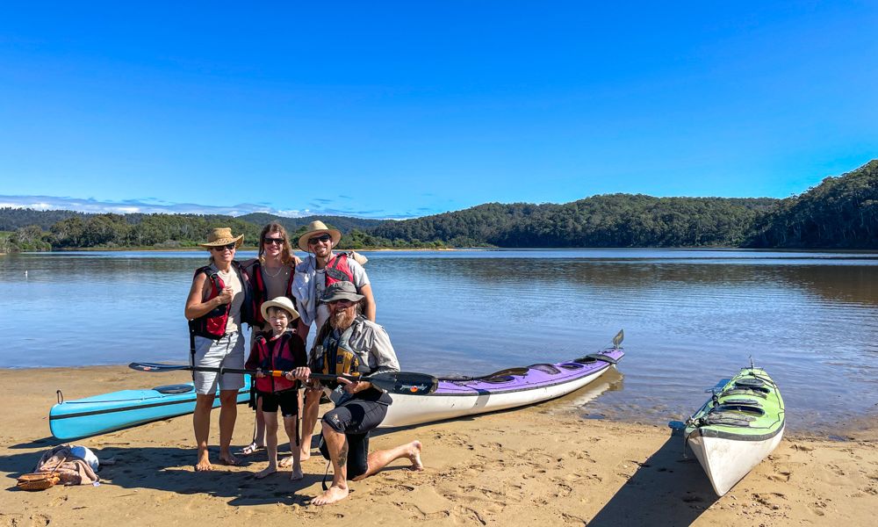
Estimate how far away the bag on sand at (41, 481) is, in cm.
401.6
